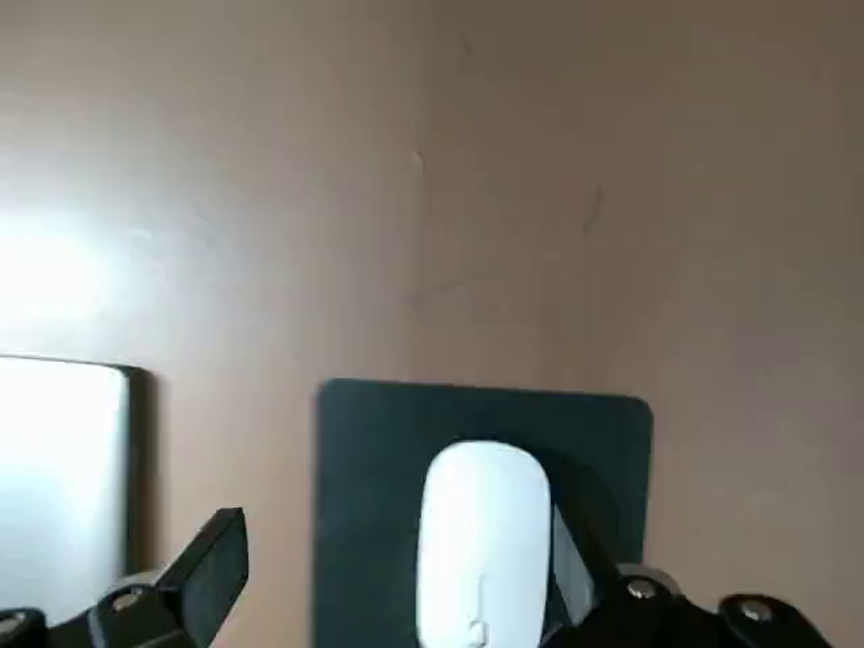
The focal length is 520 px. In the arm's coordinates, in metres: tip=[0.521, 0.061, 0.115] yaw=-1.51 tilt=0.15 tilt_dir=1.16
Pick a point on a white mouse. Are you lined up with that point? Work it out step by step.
White mouse: at (483, 547)
Where the gripper would land: (446, 426)
Offset right in the picture ≈ 0.019 m
Offset up in the picture ≈ -0.048 m
Picture right, in the arm's axes = (cos(yaw), sin(yaw)) = (cos(-1.51), sin(-1.51)) = (0.061, -0.998)
Picture up, in the arm's axes = (-sin(yaw), cos(yaw)) = (0.998, 0.061)
Move = offset right * picture right + offset up * picture up = 0.019 * (0.061, -0.998) + (-0.048) * (0.998, 0.061) = (-0.047, -0.022) m
Target = tip + move = (0.521, 0.061) + (-0.047, -0.022) = (0.474, 0.039) m
Length of the move = sqrt((-0.047)^2 + (-0.022)^2) = 0.052 m
Lined up (within 0.02 m)? 0.052 >= 0.02, so no
